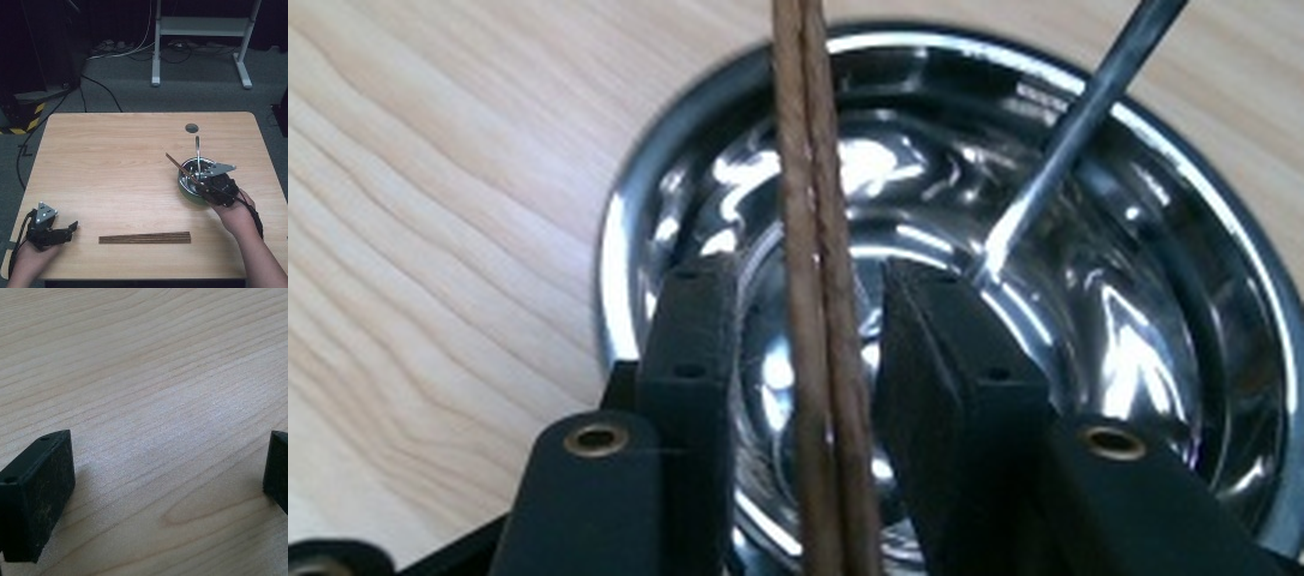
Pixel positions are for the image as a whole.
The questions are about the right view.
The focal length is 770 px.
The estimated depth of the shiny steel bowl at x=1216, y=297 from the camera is 164 mm.
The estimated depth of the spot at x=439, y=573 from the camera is 62 mm.
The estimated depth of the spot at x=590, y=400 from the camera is 173 mm.
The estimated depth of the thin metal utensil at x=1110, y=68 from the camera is 172 mm.
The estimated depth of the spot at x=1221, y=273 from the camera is 164 mm.
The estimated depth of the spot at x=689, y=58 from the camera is 227 mm.
